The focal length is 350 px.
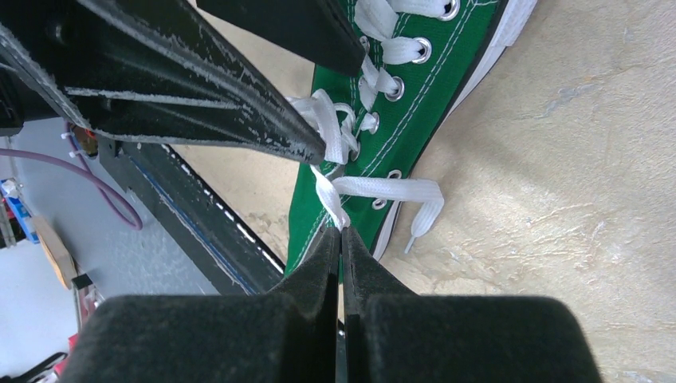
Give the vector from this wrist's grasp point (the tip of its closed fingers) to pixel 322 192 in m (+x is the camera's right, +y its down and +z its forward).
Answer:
(-0.008, -0.017, 0.003)

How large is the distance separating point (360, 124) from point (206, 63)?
8.0 cm

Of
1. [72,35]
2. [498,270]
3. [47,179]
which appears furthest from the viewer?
[47,179]

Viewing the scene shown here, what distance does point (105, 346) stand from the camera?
0.03m

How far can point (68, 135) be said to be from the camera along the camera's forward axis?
488 mm

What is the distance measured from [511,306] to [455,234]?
0.18 meters

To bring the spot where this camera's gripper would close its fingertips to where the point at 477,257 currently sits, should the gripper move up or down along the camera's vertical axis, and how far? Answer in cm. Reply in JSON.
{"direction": "down", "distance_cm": 2.0}

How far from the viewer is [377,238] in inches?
8.07

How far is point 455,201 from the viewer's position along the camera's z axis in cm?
19.9

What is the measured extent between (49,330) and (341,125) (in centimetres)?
247.7

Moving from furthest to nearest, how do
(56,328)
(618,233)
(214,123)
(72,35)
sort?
(56,328)
(618,233)
(214,123)
(72,35)

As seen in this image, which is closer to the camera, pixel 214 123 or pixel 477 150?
pixel 214 123

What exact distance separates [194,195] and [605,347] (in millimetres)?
354

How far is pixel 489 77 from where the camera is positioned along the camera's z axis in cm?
16.6

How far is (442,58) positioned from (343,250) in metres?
0.08

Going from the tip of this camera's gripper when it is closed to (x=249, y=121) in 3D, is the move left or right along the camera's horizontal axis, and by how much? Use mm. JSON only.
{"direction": "left", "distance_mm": 30}

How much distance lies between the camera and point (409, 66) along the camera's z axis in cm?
13.3

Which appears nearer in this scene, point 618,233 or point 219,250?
point 618,233

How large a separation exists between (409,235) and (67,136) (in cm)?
52.7

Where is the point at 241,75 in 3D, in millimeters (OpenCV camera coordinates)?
(-28, -33, 94)

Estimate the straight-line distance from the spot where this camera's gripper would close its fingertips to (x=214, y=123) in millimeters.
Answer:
67

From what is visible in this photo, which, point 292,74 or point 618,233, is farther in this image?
point 292,74

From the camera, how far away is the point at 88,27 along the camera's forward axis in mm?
94

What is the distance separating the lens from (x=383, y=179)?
15.7 centimetres

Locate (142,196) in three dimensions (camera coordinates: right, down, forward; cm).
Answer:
(-25.1, -0.1, 42.6)

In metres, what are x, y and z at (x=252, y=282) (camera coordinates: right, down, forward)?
(-0.094, 0.086, 0.352)

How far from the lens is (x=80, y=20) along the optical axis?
0.302 ft
